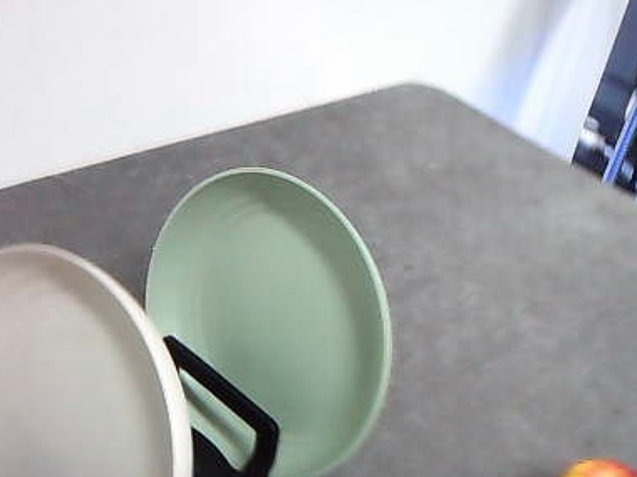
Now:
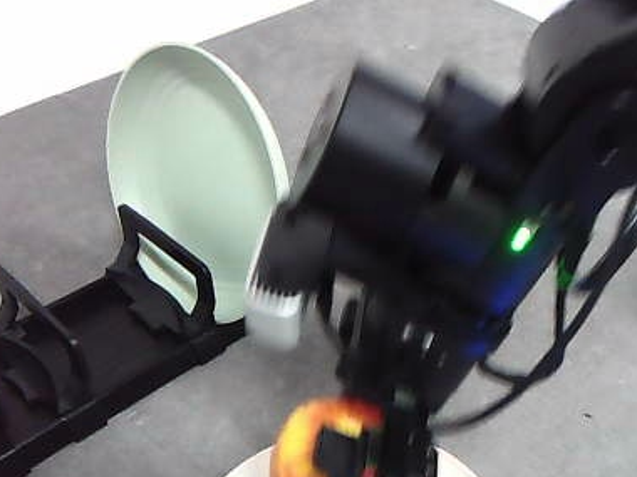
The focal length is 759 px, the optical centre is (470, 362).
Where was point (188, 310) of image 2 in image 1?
[237, 466]
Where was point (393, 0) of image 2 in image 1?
[407, 113]
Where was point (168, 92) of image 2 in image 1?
[237, 218]
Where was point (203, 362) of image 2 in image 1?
out of view
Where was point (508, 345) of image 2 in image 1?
out of view
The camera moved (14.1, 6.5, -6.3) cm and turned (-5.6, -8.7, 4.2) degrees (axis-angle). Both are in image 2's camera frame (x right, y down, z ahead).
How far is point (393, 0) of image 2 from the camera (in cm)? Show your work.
Match in image 1: (407, 113)
Lens distortion: small
Corrected for the turn = (407, 113) rotated by (5.6, 8.7, -4.2) degrees = (501, 30)
Shift in x = 501 - 393 = 108 px
Pixels from centre = 501 - 470 = 31 px
Depth = (focal length * move right - pixels from centre * move ahead) / shift = (759 * 14.1 - 31 * (-6.3)) / 108 = (10701.9 - (-195.3)) / 108 = 10897.2 / 108 = 100.9 cm
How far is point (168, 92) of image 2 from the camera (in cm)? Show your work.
Match in image 1: (237, 218)
Lens distortion: small
Corrected for the turn = (237, 218) rotated by (5.6, 8.7, -4.2) degrees = (342, 159)
Shift in x = 342 - 168 = 174 px
Pixels from centre = 342 - 470 = -128 px
Depth = (focal length * move right - pixels from centre * move ahead) / shift = (759 * 14.1 - (-128) * (-6.3)) / 174 = (10701.9 - 806.4) / 174 = 9895.5 / 174 = 56.9 cm
